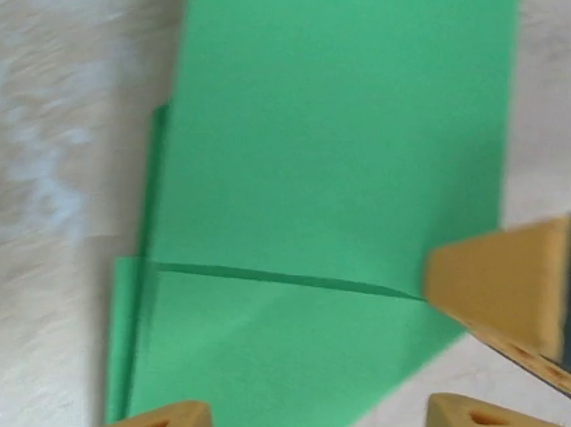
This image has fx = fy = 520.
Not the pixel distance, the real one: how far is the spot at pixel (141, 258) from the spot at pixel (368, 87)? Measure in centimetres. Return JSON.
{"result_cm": 7.8}
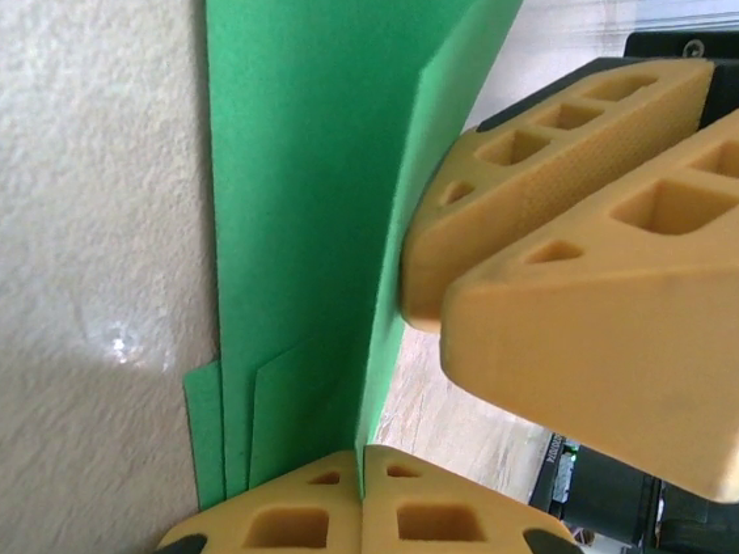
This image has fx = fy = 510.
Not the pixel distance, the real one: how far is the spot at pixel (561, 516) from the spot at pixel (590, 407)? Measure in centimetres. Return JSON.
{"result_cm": 39.2}
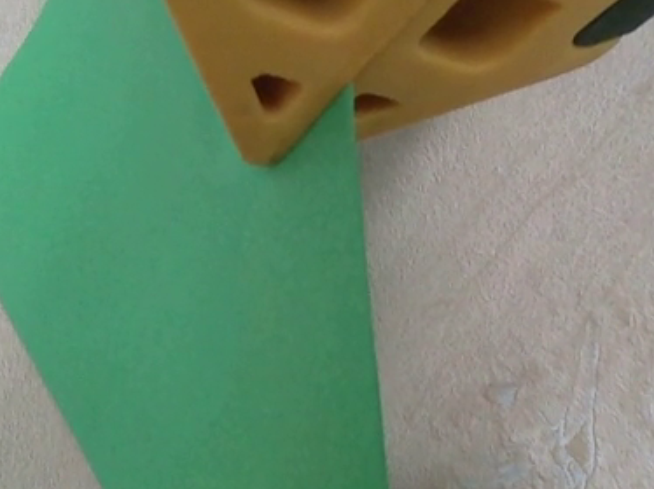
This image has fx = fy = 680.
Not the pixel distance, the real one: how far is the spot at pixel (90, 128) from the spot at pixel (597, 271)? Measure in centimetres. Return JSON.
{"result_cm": 9.9}
